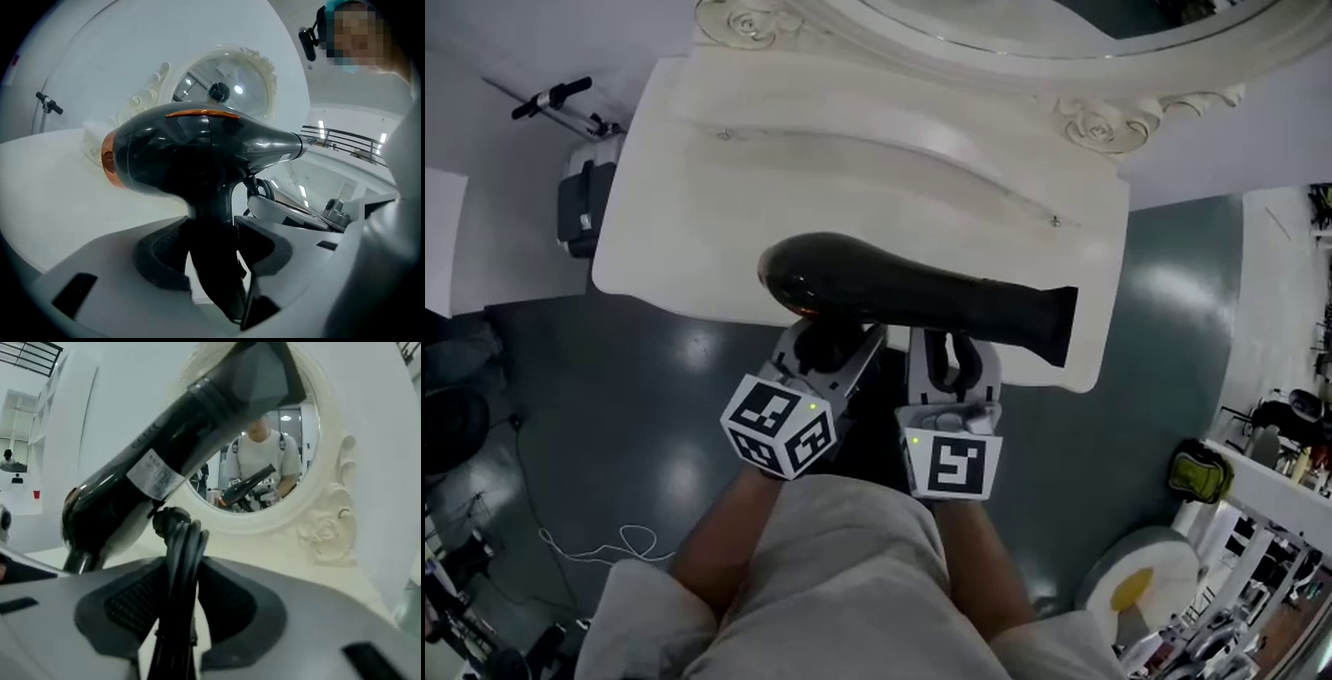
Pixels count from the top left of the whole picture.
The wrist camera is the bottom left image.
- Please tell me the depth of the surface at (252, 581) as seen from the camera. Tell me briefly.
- Somewhere near 73 mm.
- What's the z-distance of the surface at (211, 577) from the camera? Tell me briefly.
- Maybe 96 mm.
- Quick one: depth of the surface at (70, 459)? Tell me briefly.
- Looks like 703 mm.
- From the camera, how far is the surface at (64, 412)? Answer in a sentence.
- The camera is 563 mm from the surface at (64, 412).
